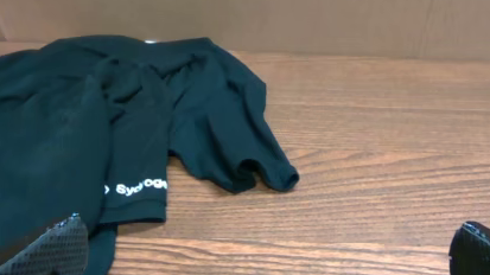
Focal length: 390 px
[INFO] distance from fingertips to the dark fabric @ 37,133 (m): 0.366
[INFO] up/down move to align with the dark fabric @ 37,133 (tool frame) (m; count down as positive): 0.125
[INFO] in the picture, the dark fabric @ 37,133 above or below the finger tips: above
